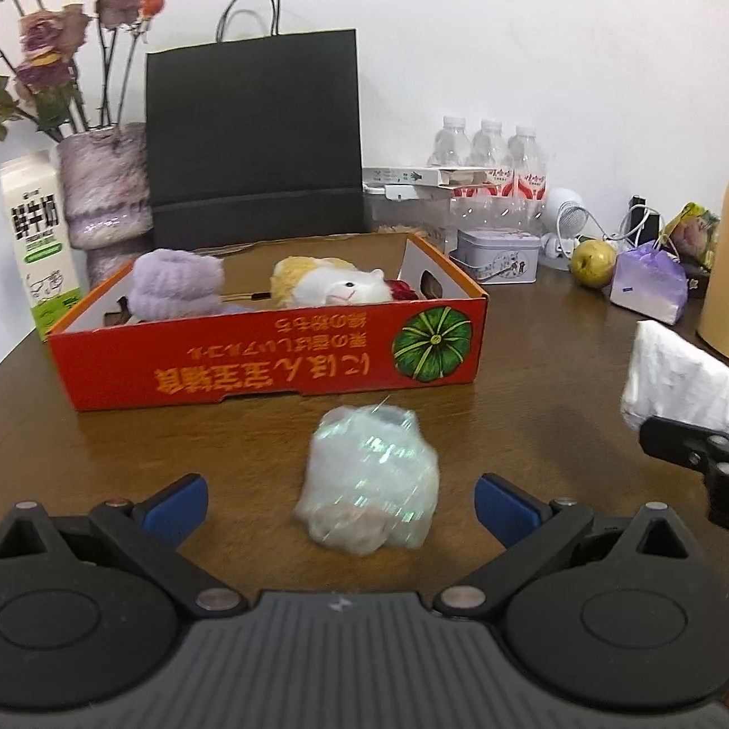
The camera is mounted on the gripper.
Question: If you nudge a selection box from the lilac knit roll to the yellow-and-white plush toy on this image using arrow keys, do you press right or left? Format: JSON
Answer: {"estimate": "right"}

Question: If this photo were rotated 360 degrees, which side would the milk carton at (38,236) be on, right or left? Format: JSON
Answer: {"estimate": "left"}

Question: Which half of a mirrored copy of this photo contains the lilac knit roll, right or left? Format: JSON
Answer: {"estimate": "right"}

